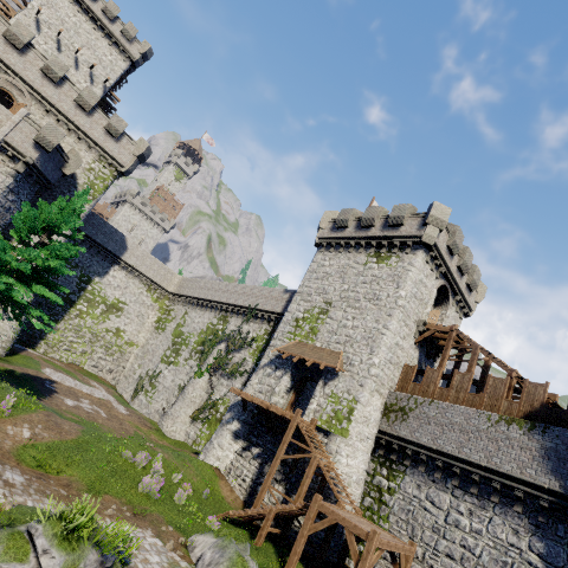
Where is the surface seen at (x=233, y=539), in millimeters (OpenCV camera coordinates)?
(-1913, 9926, 14672)

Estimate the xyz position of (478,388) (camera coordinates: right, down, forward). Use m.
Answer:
(11.87, 6.40, 22.47)

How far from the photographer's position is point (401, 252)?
26909 millimetres

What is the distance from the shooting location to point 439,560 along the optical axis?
16880mm

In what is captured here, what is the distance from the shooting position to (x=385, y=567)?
732 inches

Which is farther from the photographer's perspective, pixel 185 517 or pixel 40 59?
pixel 40 59

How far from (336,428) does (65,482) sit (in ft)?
45.1

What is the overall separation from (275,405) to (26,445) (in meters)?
12.8

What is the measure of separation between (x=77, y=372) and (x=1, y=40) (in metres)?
29.9

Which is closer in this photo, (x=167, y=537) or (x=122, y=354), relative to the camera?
(x=167, y=537)

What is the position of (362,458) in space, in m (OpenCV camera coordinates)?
(4.50, 9.92, 21.15)

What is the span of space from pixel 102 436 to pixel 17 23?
32.6 metres

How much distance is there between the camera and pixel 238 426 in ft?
87.8

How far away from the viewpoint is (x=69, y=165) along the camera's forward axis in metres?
33.0

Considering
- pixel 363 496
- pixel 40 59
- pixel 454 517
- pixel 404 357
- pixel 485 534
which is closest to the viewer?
pixel 485 534

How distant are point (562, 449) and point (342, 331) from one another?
13.7 metres

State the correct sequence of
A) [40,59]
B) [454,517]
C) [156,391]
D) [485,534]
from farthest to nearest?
[156,391]
[40,59]
[454,517]
[485,534]

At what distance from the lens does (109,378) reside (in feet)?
150

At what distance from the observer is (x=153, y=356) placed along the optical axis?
148 ft

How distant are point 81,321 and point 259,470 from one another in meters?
30.3

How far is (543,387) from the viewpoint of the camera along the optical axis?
17.7 meters

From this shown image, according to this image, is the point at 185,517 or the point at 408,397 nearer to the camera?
the point at 185,517

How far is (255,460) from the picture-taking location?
2467 centimetres
